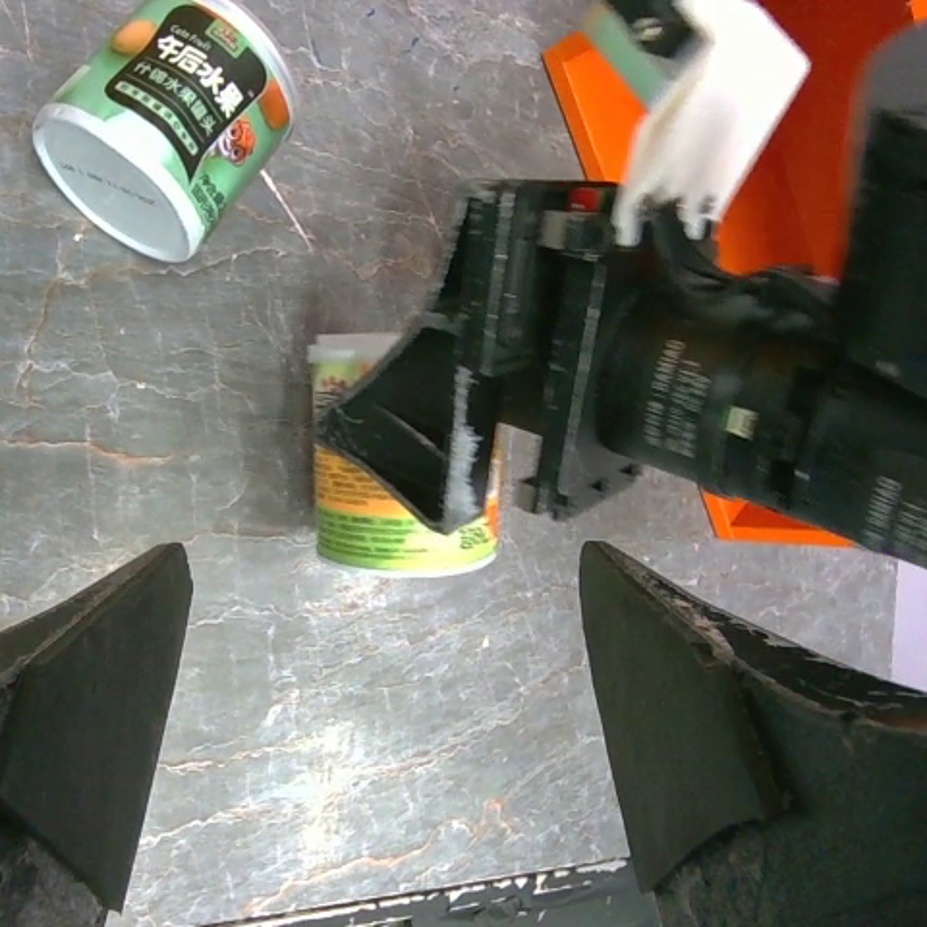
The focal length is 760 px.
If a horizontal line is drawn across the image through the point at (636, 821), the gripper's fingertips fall above it.
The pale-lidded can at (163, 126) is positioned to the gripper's left.
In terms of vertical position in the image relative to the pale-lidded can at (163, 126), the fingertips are further down.
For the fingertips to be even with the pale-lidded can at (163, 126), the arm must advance 14.9 centimetres.
